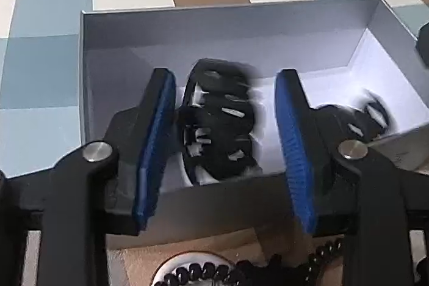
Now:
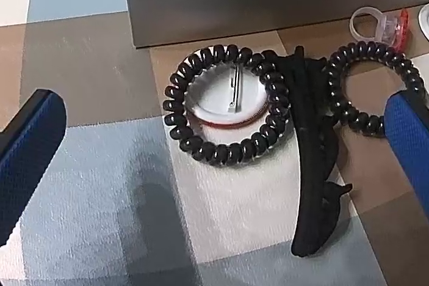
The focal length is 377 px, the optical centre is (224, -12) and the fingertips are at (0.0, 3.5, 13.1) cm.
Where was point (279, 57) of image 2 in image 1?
[255, 267]
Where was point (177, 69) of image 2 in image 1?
out of view
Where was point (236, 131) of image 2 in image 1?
out of view
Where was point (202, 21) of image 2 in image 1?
[176, 232]
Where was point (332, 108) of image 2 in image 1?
out of view
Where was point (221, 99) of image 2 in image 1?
out of view
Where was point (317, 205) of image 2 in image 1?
out of view
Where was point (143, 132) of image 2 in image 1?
out of view
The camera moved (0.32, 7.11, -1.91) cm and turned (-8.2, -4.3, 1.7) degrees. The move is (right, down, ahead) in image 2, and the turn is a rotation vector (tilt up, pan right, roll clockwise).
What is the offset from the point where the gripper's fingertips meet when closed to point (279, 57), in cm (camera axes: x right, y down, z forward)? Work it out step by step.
In image 1: (255, 267)
Lens distortion: too large to triangulate
Depth by eye ≈ 16.4 cm
Right of the camera = (x − centre x) × depth / focal length = (279 − 224) × 16.4 / 377 = 2.4 cm
Down from the camera = (y − centre y) × depth / focal length = (57 − (-12)) × 16.4 / 377 = 3.0 cm
Offset = (right, down, depth) − fingertips = (2.4, 3.0, 16.4) − (0.0, 3.5, 13.1) = (2.4, -0.5, 3.3) cm
Between the fingers? no
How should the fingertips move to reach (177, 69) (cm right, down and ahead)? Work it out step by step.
In image 1: out of view, so can't triangulate
Depth by eye ≈ 15.2 cm
Right of the camera = (x − centre x) × depth / focal length = (177 − 224) × 15.2 / 377 = -1.9 cm
Down from the camera = (y − centre y) × depth / focal length = (69 − (-12)) × 15.2 / 377 = 3.3 cm
Offset = (right, down, depth) − fingertips = (-1.9, 3.3, 15.2) − (0.0, 3.5, 13.1) = (-1.9, -0.2, 2.1) cm
Between the fingers? no
